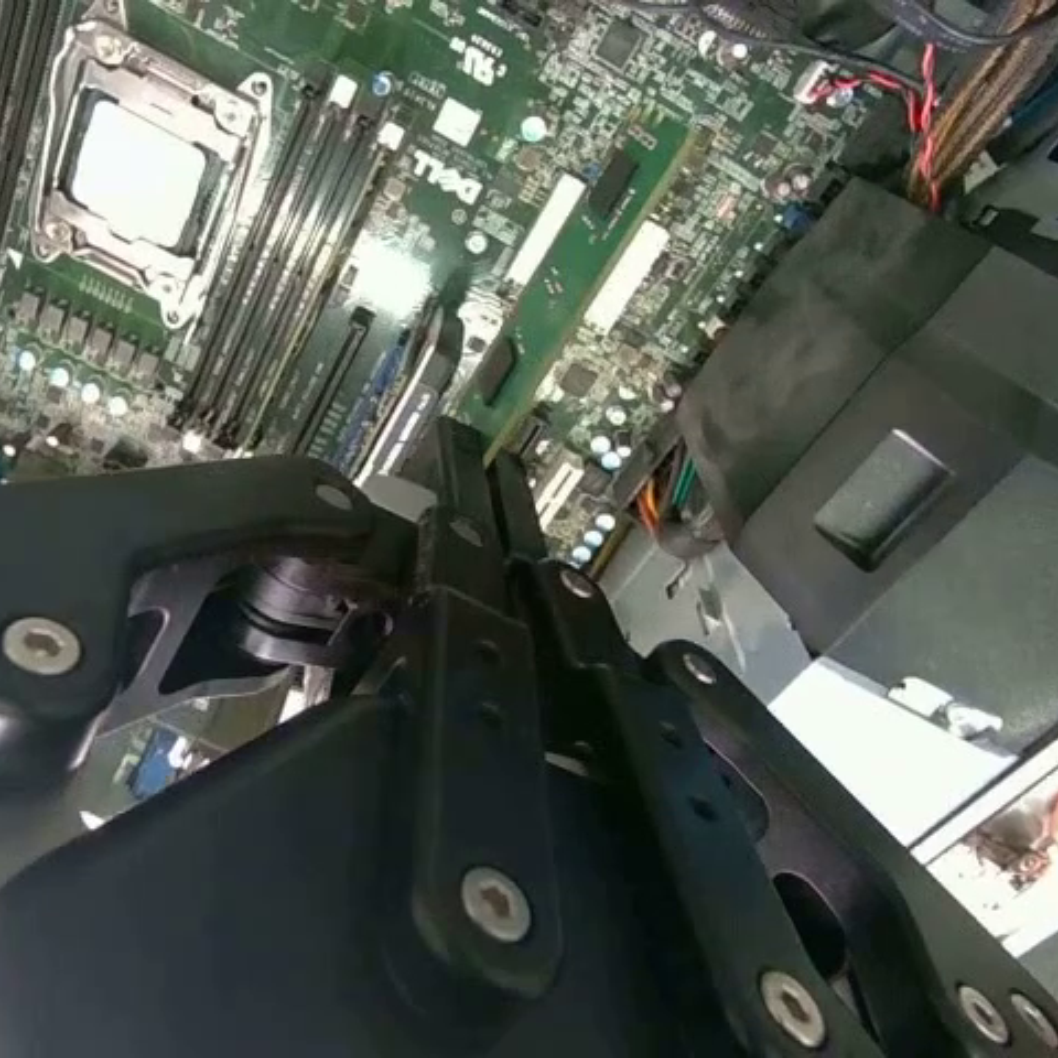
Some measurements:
> How wide is the CPU socket, so I know how far to open the claw in cm? Tell me briefly.
A grasp on the CPU socket requires a jaw opening of about 8 cm.
